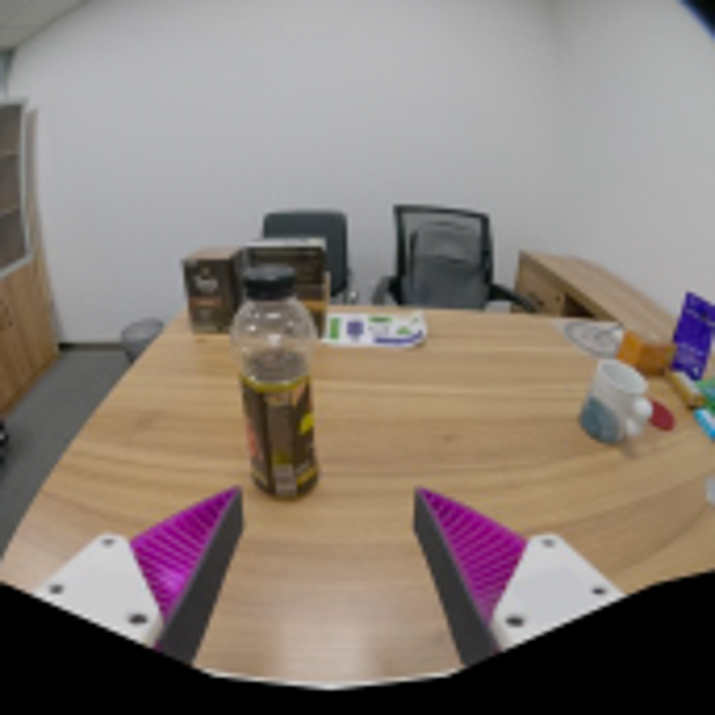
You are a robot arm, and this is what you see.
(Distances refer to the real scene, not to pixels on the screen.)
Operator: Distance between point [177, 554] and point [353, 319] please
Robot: 66.7 centimeters
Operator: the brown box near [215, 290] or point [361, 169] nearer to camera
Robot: Pretty sure it's the brown box near [215, 290].
